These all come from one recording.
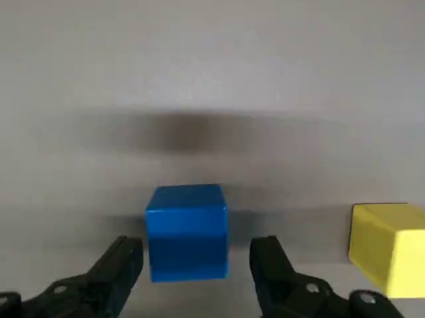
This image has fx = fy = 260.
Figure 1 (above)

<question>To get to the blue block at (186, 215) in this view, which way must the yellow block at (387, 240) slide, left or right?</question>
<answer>Left.</answer>
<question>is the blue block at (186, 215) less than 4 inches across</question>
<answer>Yep.</answer>
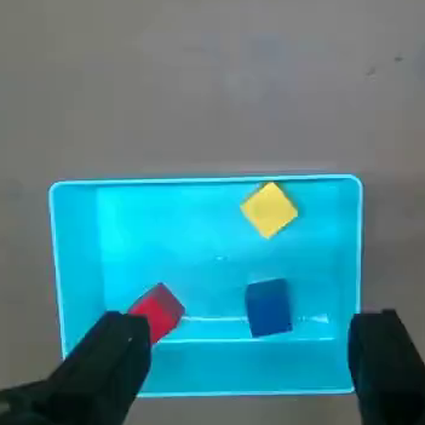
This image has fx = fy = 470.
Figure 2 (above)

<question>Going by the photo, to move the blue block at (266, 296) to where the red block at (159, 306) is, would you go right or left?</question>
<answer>Left.</answer>
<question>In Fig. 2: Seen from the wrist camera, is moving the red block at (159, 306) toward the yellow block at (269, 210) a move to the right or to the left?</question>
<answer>Right.</answer>
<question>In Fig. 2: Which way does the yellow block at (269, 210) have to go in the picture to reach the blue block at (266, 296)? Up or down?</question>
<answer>Down.</answer>
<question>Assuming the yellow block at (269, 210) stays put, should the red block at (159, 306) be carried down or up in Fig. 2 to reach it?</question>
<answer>Up.</answer>
